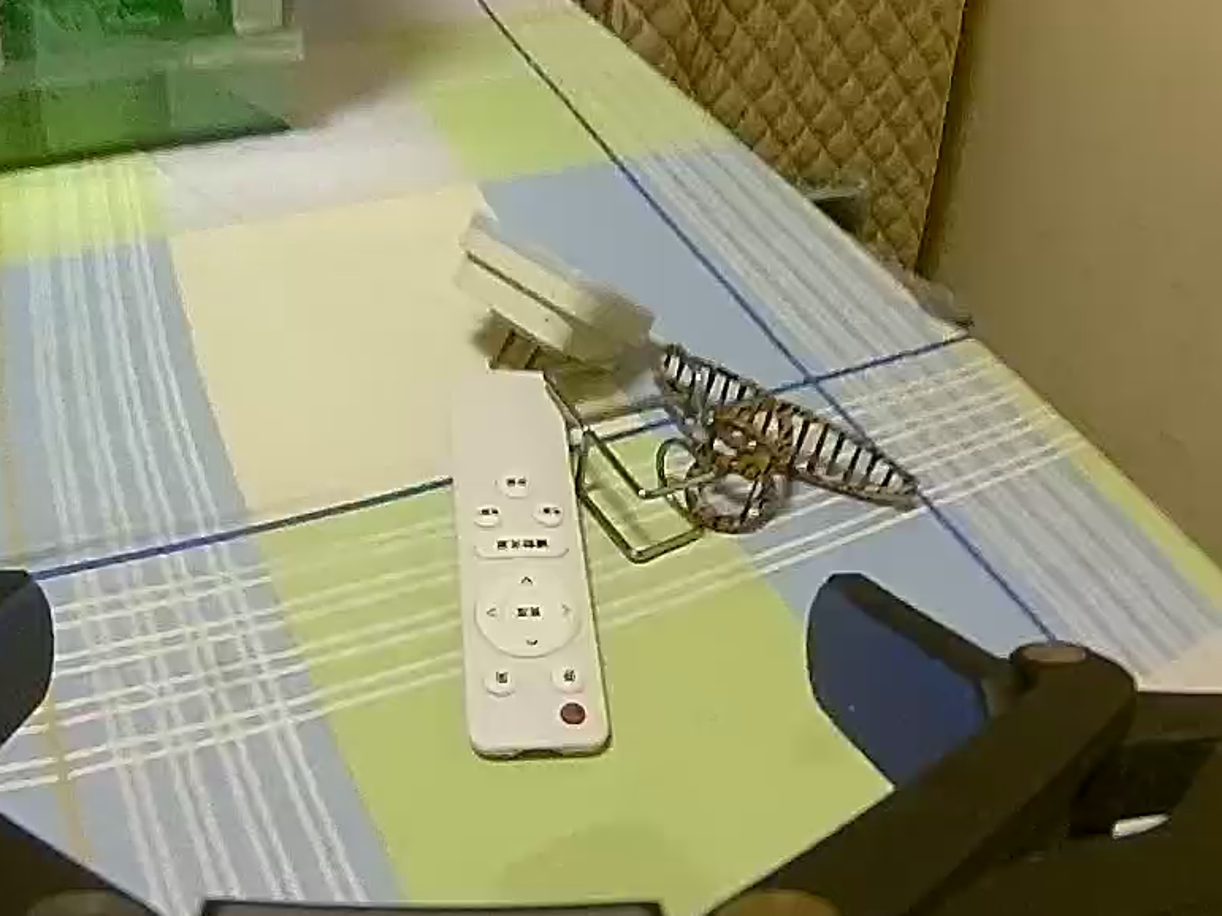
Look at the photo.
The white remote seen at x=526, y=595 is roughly 3.8 centimeters across.
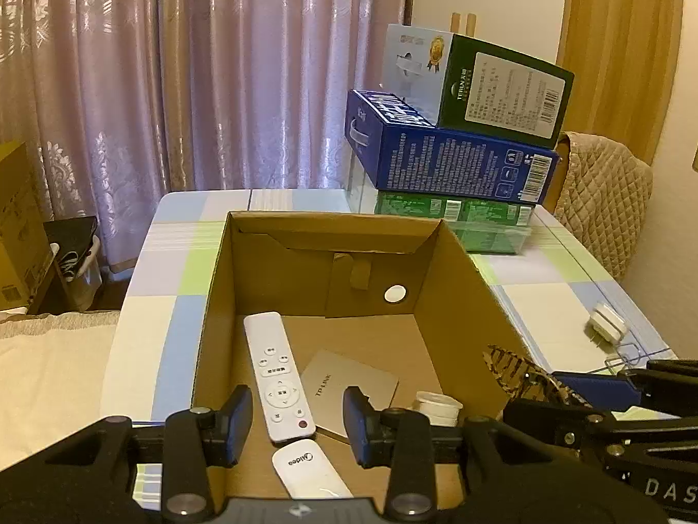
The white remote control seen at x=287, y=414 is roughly 3.8 centimeters across.
